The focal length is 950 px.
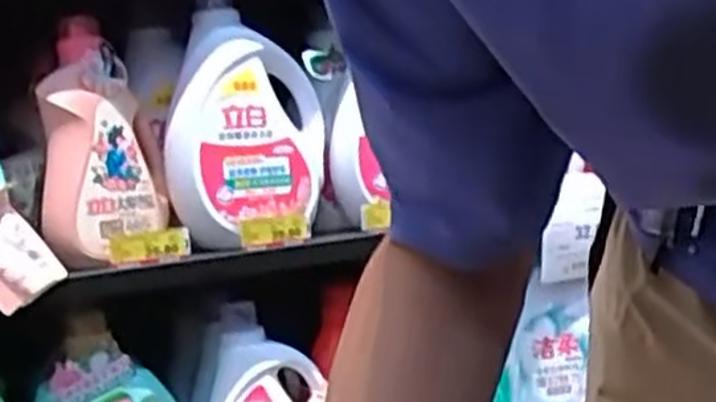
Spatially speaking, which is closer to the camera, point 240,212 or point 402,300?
point 402,300

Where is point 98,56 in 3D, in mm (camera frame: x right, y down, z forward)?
(-315, -176, 1149)

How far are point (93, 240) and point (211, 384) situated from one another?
26.5 cm

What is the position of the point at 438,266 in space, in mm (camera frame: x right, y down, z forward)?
(38, 31, 447)

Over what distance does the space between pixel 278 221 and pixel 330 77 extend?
0.247m

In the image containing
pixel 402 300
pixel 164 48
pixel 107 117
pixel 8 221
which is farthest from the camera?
pixel 164 48

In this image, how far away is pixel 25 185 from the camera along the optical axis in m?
1.186

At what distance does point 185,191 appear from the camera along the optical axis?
116.5cm

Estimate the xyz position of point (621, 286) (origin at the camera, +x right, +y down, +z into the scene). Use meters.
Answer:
(0.142, 0.046, 0.522)

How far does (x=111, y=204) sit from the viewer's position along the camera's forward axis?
112.7 cm

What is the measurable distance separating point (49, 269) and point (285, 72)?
40.9cm

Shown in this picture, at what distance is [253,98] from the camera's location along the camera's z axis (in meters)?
1.204

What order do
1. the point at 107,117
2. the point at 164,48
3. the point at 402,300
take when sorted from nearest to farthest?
the point at 402,300 → the point at 107,117 → the point at 164,48

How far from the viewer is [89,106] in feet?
3.701

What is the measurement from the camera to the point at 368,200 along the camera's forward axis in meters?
1.261

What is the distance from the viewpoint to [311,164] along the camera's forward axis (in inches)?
49.56

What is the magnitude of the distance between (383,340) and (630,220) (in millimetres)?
176

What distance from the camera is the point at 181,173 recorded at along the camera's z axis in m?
1.167

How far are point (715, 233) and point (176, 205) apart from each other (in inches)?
31.67

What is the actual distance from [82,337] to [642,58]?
953 millimetres

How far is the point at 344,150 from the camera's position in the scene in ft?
4.219

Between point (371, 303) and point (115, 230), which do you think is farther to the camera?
point (115, 230)

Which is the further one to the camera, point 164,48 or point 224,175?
point 164,48
